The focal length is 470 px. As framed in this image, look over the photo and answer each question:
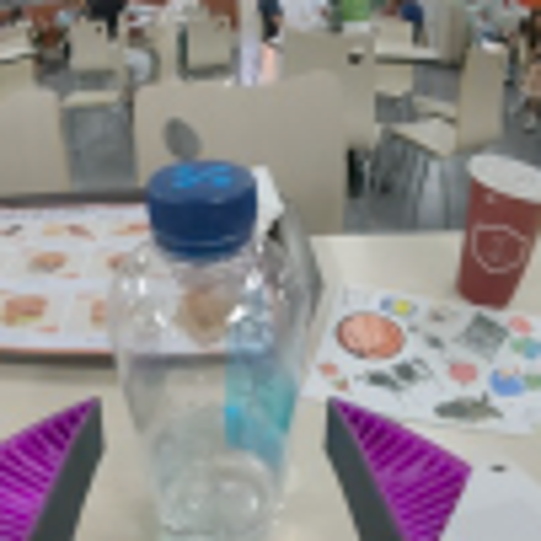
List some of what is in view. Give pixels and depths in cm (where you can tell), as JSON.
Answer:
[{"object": "pale table", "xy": [420, 238], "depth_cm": 52.5}, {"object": "rectangular tray", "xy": [56, 281], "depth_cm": 41.6}, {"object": "clear plastic water bottle", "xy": [200, 388]}, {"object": "red paper cup", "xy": [506, 227], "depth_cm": 36.3}]

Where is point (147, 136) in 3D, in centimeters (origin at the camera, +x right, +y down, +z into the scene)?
(-17.6, -19.3, 64.0)

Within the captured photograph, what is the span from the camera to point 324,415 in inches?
12.35

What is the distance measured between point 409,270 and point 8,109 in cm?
64.9

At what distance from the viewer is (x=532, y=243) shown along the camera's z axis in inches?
14.63

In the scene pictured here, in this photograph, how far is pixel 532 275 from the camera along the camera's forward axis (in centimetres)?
46.3

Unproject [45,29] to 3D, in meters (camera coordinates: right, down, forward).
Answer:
(-3.032, -3.294, 5.262)

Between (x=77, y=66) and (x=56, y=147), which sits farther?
(x=77, y=66)

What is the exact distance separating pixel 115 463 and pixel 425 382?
0.752 feet

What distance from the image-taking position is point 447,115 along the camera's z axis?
218.1 cm

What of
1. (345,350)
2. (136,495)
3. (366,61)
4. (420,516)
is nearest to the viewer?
(420,516)

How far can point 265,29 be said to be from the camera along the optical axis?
14.895ft

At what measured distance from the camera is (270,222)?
48.0 centimetres

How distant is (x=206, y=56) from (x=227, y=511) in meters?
3.400

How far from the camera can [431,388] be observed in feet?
1.097

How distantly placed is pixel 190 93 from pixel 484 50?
144.1 cm

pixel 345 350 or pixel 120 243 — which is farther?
pixel 120 243

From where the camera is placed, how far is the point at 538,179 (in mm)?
370
